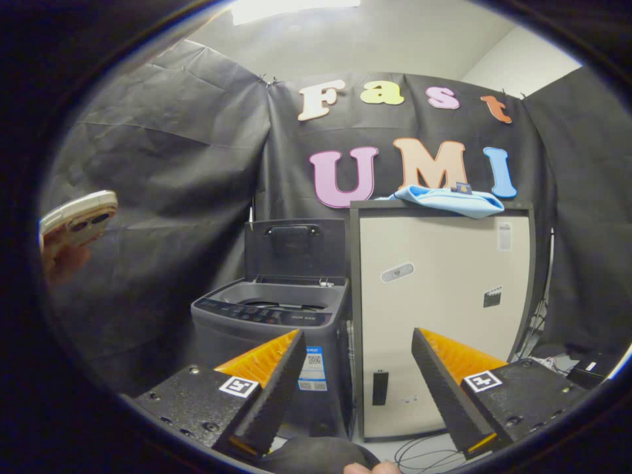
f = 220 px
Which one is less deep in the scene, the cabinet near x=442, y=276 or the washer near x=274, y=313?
cabinet
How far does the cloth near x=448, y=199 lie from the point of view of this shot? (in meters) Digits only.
0.276
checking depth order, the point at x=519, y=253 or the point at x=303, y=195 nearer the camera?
point at x=519, y=253
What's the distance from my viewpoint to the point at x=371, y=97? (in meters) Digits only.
0.826
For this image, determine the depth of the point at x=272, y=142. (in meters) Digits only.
0.911
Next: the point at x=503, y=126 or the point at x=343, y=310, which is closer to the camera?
point at x=343, y=310
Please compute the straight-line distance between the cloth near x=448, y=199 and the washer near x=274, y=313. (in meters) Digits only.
0.412
